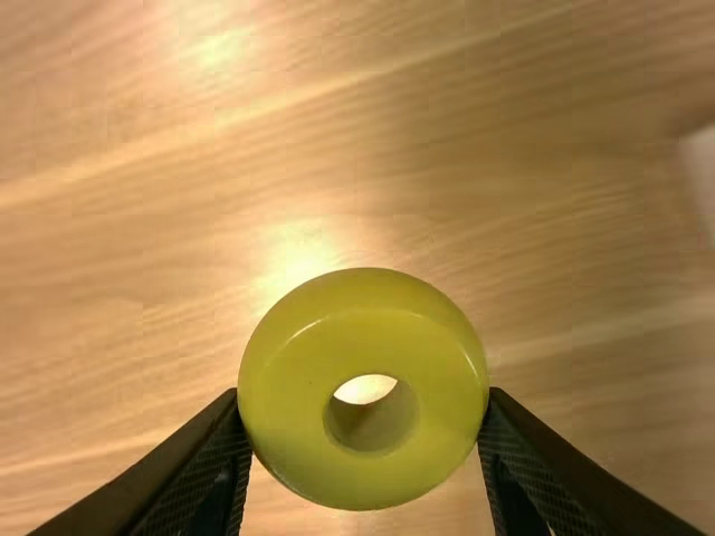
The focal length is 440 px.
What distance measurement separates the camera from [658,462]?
0.252 meters

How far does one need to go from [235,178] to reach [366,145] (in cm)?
7.1

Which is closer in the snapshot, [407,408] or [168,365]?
[407,408]

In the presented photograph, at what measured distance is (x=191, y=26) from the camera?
21.2 cm

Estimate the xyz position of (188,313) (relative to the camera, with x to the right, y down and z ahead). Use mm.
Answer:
(-99, 27, 249)

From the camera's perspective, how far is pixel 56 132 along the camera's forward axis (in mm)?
229

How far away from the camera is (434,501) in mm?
270

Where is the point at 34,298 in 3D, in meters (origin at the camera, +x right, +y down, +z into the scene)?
(-0.192, 0.019, 0.253)

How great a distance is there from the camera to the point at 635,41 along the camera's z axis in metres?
0.202

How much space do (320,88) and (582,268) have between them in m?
0.164

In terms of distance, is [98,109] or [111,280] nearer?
[98,109]

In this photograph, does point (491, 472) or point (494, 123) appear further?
point (494, 123)

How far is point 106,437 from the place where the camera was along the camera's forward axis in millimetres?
273

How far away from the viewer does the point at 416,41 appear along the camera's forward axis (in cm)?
20.8

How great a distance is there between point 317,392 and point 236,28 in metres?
0.201

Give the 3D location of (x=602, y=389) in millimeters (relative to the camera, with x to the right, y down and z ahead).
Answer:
(136, 69, 244)

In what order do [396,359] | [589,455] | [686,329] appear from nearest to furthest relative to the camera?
[396,359] < [686,329] < [589,455]

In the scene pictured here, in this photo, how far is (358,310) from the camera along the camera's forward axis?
72 millimetres

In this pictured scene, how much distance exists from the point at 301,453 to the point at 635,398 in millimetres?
237

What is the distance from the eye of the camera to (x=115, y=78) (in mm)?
220

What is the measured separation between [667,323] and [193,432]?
0.826 ft

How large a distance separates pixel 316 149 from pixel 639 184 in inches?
6.43

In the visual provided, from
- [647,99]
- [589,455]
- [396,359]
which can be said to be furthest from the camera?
[589,455]
